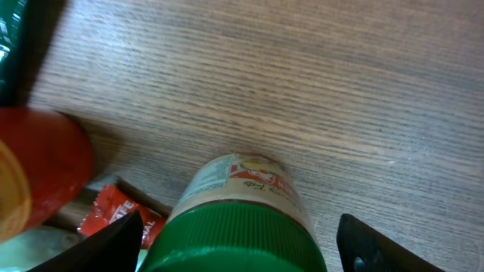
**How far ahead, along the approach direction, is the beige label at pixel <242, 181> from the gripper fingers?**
8 mm

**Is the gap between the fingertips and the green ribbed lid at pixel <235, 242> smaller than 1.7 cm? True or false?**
False

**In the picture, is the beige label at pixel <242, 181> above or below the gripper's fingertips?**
Above

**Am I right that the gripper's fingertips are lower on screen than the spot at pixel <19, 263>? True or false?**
False

